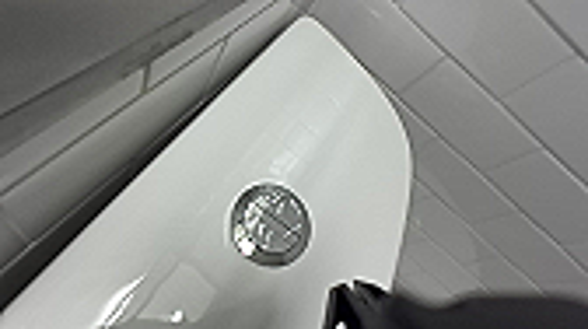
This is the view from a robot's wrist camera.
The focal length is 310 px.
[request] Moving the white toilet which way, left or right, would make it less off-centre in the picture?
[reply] right
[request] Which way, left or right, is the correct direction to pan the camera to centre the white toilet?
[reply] left
